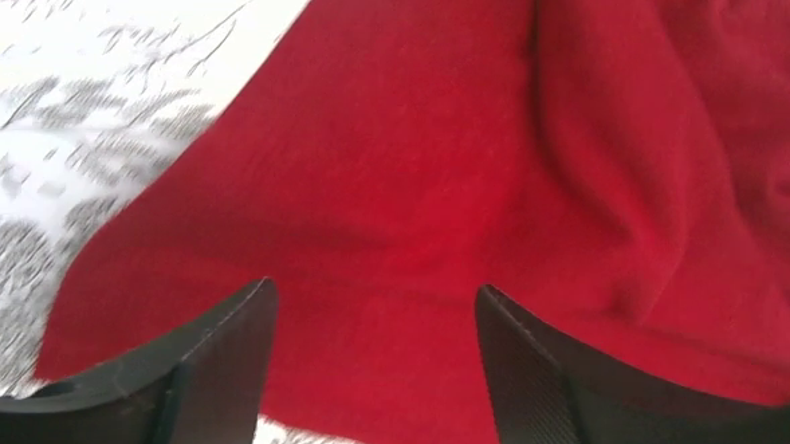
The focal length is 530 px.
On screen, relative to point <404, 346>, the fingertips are higher.
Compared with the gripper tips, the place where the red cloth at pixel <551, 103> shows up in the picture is higher.
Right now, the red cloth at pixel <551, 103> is 4.2 inches from the gripper tips.
